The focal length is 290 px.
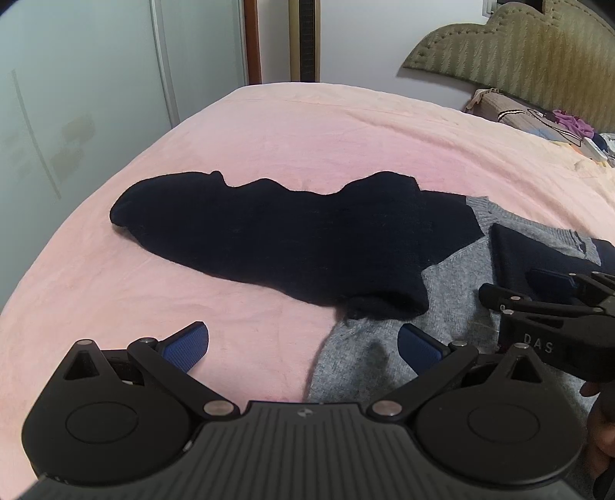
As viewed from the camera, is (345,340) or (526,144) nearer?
(345,340)

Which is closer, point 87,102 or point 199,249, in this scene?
point 199,249

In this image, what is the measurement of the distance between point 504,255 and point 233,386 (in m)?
0.23

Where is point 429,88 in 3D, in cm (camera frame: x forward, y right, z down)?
(111.8, 59.7, -82.2)

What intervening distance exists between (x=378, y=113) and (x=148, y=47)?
2.090 feet

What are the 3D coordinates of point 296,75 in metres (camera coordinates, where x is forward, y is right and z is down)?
(1.040, -0.040, -0.771)

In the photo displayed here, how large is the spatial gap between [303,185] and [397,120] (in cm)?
25.9

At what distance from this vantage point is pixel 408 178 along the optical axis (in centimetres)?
23.2

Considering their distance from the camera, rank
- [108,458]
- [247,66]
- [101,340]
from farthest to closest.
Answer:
[247,66], [101,340], [108,458]

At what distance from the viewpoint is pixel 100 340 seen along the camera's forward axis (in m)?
0.16

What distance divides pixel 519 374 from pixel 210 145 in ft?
1.27

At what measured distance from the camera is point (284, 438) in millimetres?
52

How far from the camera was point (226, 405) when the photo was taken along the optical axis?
0.200 ft

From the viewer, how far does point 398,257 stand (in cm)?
17.6

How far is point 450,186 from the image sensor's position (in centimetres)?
29.4

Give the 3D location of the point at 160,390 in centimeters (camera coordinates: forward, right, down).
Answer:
(6.7, -4.1, 3.7)

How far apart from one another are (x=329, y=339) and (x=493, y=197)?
26.9 centimetres

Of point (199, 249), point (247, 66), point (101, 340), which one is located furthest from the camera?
point (247, 66)

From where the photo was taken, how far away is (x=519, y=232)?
9.20 inches

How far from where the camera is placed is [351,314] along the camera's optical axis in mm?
170

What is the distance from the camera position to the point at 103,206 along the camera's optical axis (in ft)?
0.86

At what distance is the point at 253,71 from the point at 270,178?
1.29 metres

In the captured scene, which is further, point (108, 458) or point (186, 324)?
point (186, 324)
